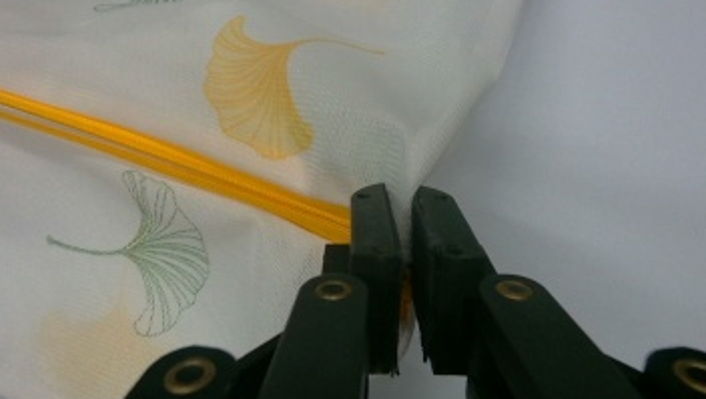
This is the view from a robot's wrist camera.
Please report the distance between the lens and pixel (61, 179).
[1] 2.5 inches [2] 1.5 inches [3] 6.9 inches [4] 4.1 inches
3
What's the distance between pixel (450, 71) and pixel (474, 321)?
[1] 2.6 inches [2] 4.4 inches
2
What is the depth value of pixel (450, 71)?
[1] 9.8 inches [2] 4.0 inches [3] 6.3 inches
3
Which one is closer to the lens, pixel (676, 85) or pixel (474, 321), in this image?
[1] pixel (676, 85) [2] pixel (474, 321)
2
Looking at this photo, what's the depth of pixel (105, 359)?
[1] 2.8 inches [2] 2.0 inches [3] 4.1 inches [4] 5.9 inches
4
